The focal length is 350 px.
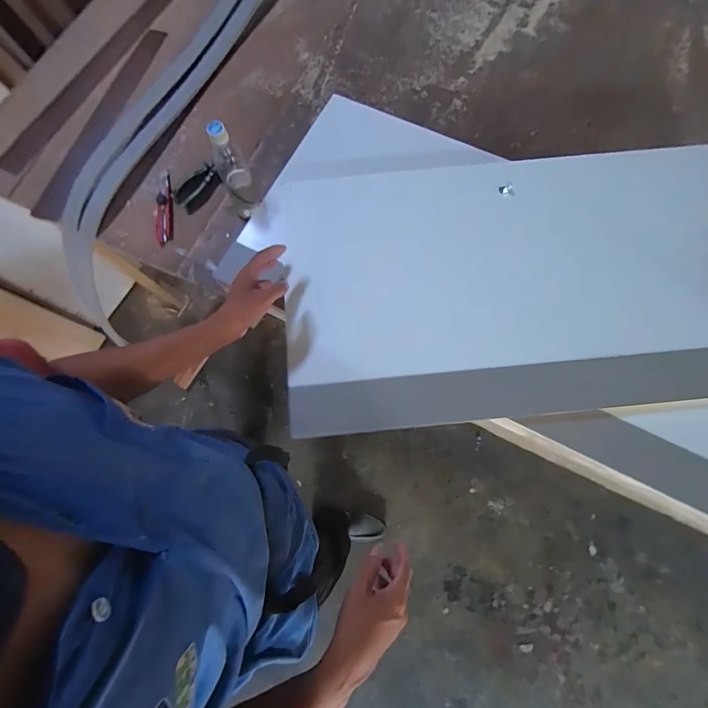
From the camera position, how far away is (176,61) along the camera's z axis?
0.849 m

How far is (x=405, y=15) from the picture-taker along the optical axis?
84.7 cm

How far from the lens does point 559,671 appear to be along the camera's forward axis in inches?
45.24

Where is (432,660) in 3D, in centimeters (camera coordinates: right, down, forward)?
(26.1, 101.3, 115.8)

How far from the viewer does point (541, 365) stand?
551 mm

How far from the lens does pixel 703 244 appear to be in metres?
0.580

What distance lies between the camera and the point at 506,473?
4.184 ft

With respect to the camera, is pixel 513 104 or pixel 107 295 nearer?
pixel 513 104

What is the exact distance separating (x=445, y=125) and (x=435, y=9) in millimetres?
357

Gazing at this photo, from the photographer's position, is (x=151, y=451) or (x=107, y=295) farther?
(x=107, y=295)

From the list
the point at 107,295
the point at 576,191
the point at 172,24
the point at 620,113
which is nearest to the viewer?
the point at 576,191

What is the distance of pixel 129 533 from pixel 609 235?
75.6 cm

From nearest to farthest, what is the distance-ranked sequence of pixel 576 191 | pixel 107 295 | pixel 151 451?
pixel 151 451 → pixel 576 191 → pixel 107 295

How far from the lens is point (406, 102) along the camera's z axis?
2.617ft

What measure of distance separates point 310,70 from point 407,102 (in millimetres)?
243

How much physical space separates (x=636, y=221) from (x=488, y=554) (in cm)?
114.9

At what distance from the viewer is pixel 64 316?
135.8cm

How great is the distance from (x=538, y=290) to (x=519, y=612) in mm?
1157

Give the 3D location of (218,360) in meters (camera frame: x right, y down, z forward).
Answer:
(-0.561, 0.026, 1.446)

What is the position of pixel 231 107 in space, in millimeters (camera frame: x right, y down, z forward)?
(-301, -606, 861)

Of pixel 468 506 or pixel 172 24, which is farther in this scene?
pixel 468 506

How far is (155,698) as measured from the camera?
204mm

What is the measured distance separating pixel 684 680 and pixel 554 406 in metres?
1.366
